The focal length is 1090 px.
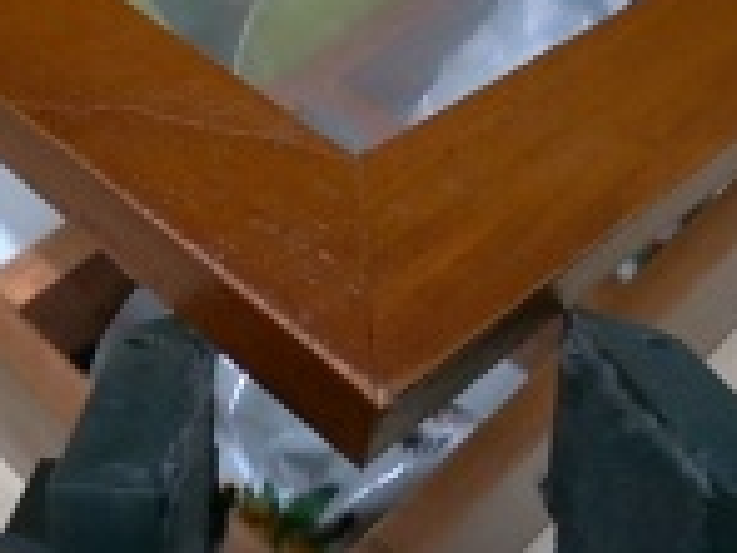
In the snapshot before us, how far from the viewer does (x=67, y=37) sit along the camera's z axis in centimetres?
11.0

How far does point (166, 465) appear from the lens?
7.2cm

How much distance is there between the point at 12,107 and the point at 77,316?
0.193ft

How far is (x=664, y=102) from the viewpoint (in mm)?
121

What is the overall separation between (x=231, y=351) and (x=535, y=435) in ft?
0.16

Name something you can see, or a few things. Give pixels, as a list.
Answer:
- glass-lidded brown wooden box [336,196]

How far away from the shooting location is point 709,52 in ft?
0.45

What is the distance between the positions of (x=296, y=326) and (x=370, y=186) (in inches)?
0.73

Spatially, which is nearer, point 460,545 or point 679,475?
point 679,475

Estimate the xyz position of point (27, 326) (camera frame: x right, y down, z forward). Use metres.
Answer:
(-0.045, 0.007, 0.140)

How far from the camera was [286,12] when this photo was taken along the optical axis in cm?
18.4

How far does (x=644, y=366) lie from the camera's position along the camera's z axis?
0.288 ft

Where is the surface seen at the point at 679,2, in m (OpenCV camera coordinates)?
(0.041, -0.036, 0.149)

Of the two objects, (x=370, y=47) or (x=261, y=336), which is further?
(x=370, y=47)

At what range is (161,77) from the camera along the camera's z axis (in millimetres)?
105

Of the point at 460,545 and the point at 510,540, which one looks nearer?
the point at 460,545

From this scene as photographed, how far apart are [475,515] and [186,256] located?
0.199ft

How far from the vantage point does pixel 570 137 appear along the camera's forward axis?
109mm
